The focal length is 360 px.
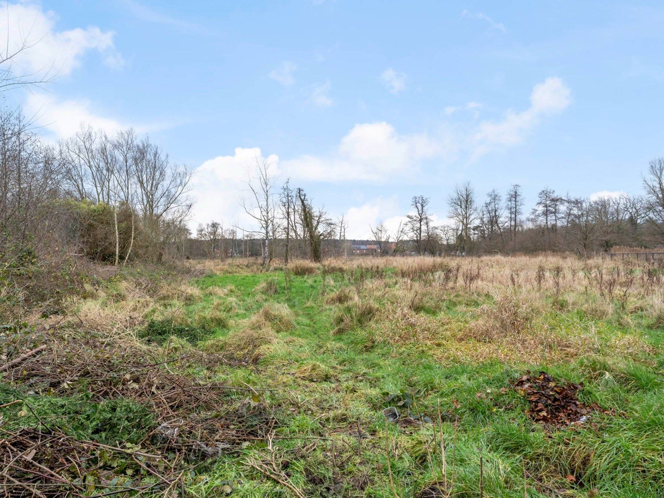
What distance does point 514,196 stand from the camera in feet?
129

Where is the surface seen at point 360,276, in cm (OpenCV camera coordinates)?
(79, 80, 1020)

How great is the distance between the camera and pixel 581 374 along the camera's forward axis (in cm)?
382

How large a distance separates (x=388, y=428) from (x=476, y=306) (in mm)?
5053

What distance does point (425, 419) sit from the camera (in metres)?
3.33

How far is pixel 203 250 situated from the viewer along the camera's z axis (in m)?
37.3

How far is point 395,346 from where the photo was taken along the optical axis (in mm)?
5641

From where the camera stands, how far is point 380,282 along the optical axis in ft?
30.9

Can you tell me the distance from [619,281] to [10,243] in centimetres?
1290

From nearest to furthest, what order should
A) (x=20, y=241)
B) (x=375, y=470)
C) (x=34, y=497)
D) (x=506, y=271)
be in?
(x=34, y=497)
(x=375, y=470)
(x=20, y=241)
(x=506, y=271)

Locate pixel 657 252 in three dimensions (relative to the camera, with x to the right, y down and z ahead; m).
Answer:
(18.75, 0.22, 21.17)

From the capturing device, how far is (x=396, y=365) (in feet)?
16.1

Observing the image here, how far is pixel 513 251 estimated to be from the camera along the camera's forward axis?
109ft

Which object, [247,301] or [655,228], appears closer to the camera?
[247,301]

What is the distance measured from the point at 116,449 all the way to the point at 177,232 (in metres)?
21.4

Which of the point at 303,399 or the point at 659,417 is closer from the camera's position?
the point at 659,417

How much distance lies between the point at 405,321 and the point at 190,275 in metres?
11.3

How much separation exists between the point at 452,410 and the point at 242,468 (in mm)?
2021

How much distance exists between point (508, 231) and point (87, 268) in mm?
39206

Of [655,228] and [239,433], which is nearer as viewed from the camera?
[239,433]

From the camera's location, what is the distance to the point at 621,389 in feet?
11.4

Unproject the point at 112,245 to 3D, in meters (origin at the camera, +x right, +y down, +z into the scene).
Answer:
(-10.48, -0.15, 16.93)

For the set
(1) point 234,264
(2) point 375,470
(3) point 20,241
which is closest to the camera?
(2) point 375,470
